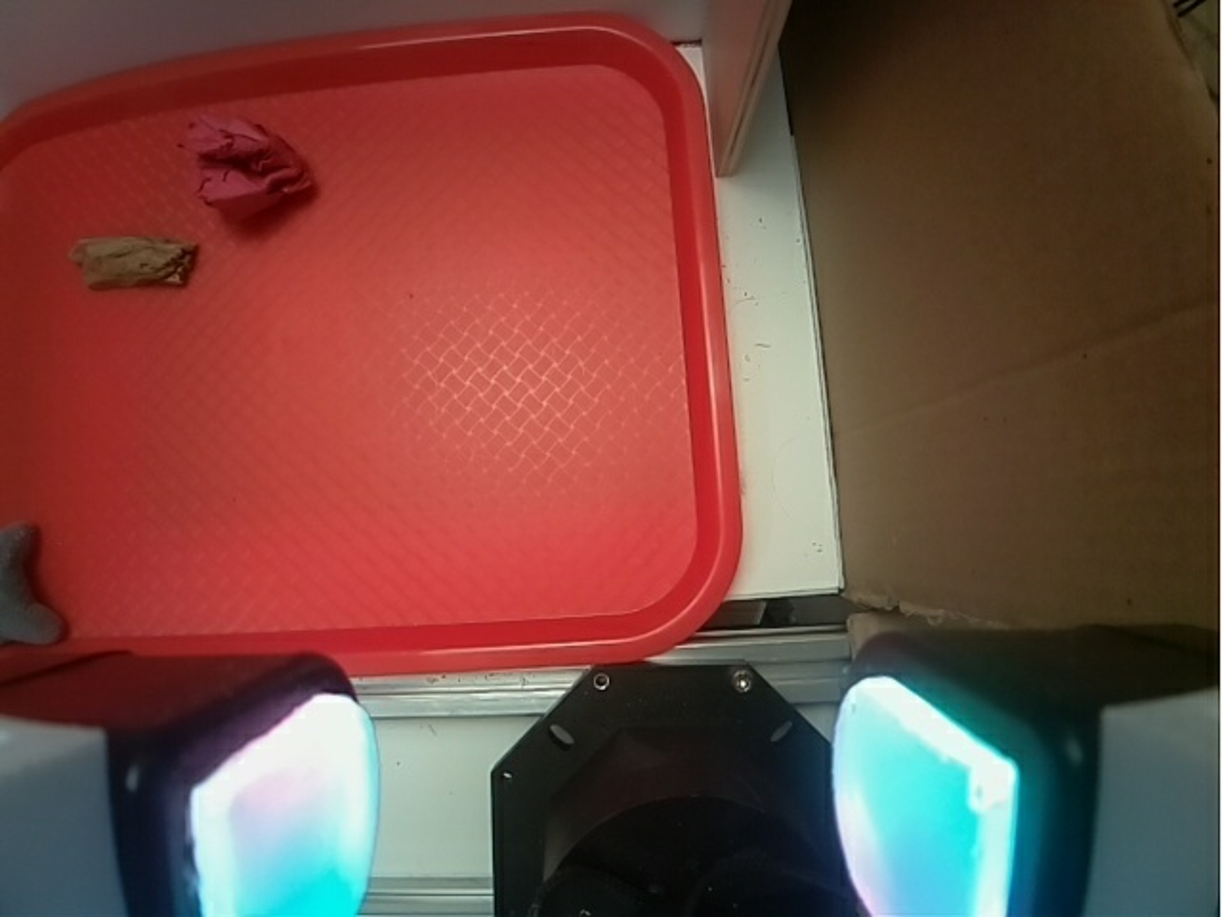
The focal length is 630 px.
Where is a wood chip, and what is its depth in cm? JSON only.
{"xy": [132, 260], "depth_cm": 33.1}
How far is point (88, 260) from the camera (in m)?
0.332
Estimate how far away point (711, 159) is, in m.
0.332
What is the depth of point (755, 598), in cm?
32.6
